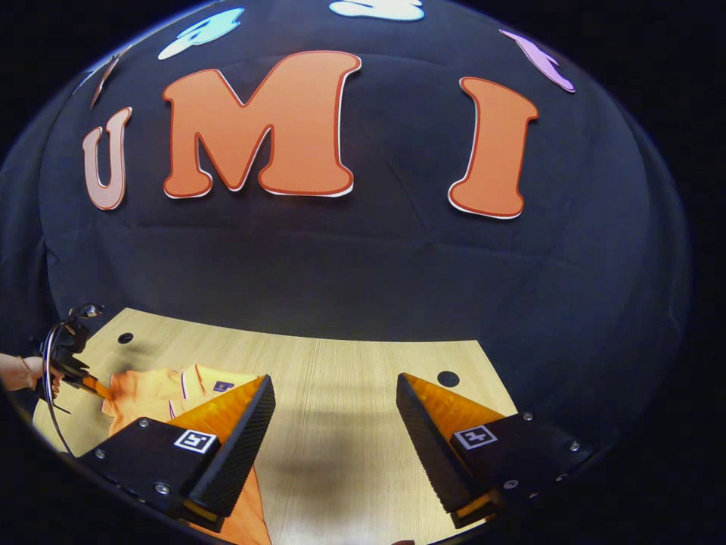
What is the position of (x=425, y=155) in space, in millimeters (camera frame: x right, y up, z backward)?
(100, 199, -320)

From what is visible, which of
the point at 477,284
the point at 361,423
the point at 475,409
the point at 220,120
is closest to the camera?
the point at 475,409

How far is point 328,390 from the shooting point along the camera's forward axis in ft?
1.41

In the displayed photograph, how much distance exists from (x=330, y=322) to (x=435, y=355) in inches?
11.02

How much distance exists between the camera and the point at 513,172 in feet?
1.07

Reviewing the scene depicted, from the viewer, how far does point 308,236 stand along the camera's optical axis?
0.40m

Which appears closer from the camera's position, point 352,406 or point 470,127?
point 470,127

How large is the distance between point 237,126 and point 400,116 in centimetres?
24.2

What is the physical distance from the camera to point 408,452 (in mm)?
299

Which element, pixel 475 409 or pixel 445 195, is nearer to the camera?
pixel 475 409

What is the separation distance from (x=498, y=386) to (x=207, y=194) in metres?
0.75

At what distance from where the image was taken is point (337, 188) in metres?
0.34

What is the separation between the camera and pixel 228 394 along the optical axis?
0.10 m

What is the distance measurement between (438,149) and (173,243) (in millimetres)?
532

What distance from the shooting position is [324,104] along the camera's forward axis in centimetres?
26.2

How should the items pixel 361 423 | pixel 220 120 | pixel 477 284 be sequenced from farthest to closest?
pixel 477 284 → pixel 361 423 → pixel 220 120

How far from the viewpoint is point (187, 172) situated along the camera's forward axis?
0.30 m

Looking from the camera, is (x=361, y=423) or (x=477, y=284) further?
(x=477, y=284)

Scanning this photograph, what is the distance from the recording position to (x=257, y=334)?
0.56 meters

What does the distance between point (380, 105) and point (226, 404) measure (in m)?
0.40

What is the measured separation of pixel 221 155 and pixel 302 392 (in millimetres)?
509

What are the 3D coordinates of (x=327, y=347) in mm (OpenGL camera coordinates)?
(-83, -205, -551)

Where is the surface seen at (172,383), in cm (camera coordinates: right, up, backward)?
(-38.2, -26.1, -32.9)
